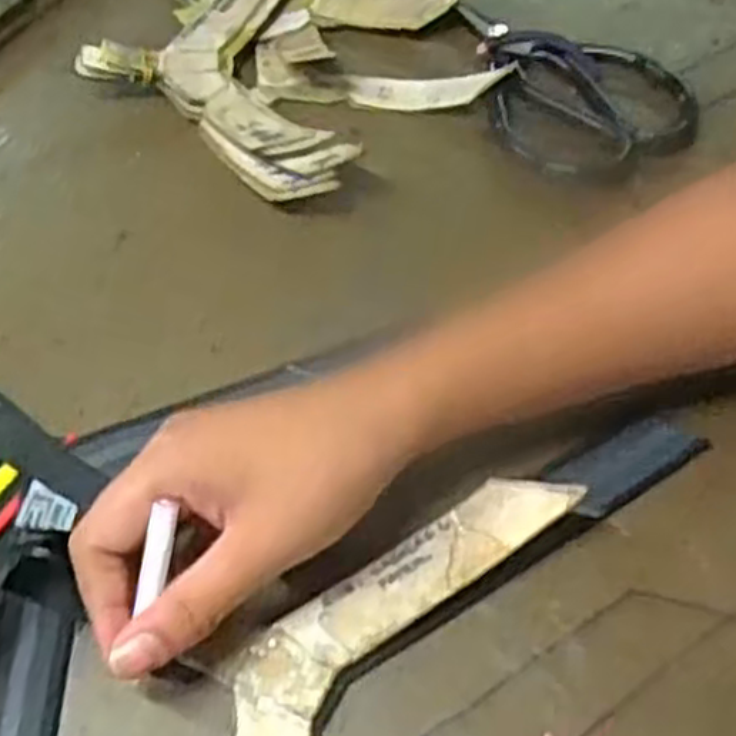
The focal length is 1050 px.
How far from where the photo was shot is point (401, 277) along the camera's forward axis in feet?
1.596

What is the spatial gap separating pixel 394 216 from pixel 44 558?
22.4 centimetres

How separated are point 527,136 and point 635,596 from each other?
24.6 cm

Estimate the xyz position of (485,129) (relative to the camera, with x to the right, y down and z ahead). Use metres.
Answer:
(0.061, -0.123, 0.527)

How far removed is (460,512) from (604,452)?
0.222 ft

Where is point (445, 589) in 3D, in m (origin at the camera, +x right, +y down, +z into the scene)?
(0.027, 0.076, 0.372)

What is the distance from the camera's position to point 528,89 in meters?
0.539

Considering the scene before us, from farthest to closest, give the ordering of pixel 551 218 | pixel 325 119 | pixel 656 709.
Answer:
1. pixel 325 119
2. pixel 551 218
3. pixel 656 709

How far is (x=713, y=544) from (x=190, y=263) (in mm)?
261

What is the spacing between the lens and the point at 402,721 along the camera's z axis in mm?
360

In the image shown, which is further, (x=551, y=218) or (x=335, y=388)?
(x=551, y=218)

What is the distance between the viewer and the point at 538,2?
58.7cm

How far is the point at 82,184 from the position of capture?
52.7 cm

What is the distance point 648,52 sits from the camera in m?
0.551

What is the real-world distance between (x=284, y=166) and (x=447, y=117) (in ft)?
0.309

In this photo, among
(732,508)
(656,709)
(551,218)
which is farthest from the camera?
(551,218)

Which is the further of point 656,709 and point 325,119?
point 325,119

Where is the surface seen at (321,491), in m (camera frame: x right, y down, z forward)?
(-0.015, 0.040, 0.352)

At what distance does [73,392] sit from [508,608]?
203 mm

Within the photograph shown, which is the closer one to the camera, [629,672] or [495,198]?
[629,672]

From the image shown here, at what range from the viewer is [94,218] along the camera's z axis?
20.29 inches

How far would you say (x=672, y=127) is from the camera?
0.521 meters

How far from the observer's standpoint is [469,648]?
1.223 feet
